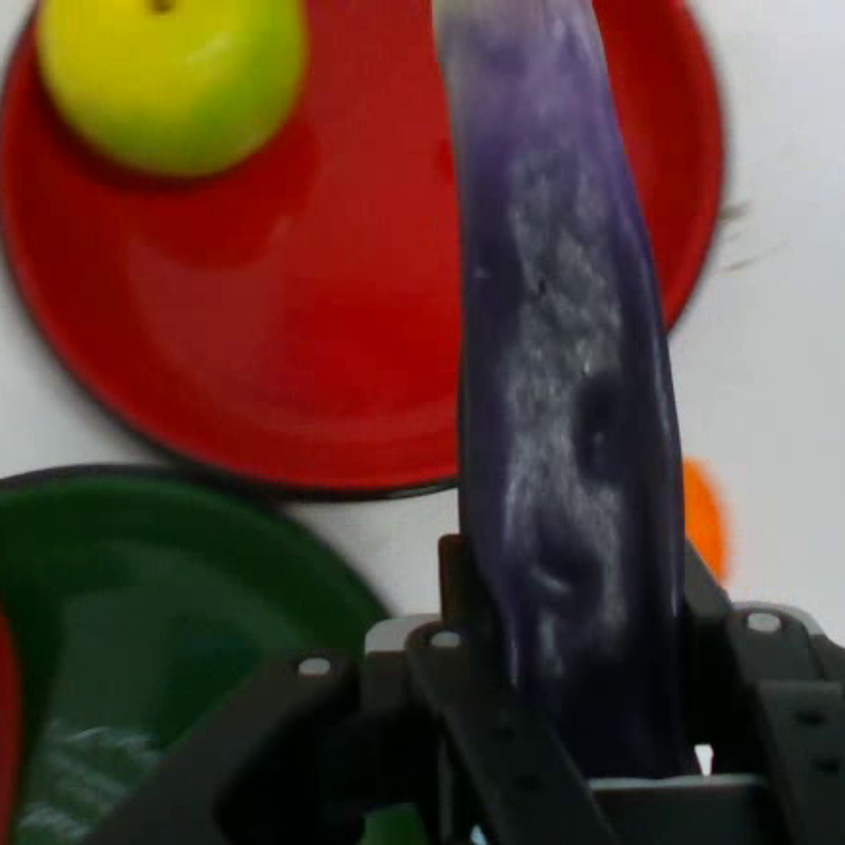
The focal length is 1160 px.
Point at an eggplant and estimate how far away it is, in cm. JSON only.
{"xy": [562, 384], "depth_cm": 16.4}
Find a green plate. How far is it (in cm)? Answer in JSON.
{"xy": [201, 599], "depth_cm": 36.8}
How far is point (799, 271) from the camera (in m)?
0.409
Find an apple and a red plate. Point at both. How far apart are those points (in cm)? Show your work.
Apple: at (166, 76), depth: about 35.6 cm
Red plate: at (280, 330), depth: about 39.7 cm
Difference across the image: about 7.9 cm
Depth difference = 39.7 - 35.6 = 4.1 cm
Total distance = sqrt(difference across the image^2 + depth difference^2) = sqrt(7.9^2 + 4.1^2) = 8.9 cm
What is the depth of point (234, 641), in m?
0.368
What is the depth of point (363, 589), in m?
0.350
